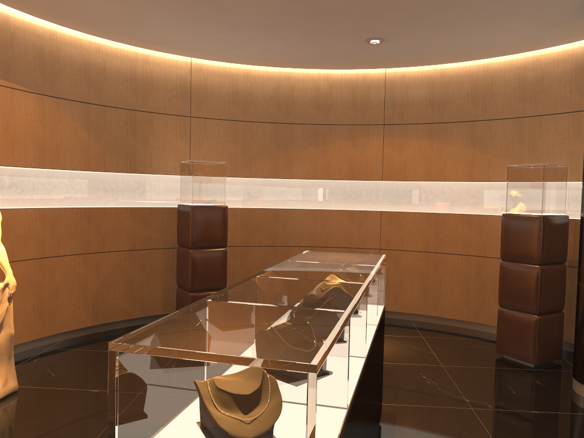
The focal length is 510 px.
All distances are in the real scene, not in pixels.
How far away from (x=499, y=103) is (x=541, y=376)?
3.14 metres

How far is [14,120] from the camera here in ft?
15.9

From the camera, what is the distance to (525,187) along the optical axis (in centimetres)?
504

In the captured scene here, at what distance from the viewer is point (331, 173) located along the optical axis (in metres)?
6.87

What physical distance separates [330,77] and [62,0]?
3459 mm

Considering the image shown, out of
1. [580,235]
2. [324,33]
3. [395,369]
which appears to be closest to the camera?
[580,235]

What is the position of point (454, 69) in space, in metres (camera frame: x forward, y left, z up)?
(6.35, -2.04, 1.87)

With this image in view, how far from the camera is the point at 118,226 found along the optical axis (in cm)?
592

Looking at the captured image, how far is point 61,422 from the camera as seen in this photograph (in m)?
3.58

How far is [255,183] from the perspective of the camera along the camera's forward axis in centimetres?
679

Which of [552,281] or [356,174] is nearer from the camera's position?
[552,281]

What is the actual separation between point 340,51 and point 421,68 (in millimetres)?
1295

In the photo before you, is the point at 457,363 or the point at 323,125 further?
the point at 323,125

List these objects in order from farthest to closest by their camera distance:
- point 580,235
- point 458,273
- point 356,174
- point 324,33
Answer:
point 356,174 > point 458,273 > point 324,33 > point 580,235

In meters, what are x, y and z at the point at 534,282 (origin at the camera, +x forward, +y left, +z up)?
(4.92, -2.36, -0.62)

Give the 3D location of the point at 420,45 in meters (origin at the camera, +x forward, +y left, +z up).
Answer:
(5.55, -1.40, 1.90)

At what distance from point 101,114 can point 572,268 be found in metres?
5.45

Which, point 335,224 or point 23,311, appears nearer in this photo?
point 23,311

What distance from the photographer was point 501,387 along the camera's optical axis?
4.43 metres

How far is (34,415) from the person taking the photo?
368 cm

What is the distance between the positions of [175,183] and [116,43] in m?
1.76

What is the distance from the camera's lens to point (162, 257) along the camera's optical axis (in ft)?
20.7

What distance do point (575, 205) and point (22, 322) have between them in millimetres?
5853
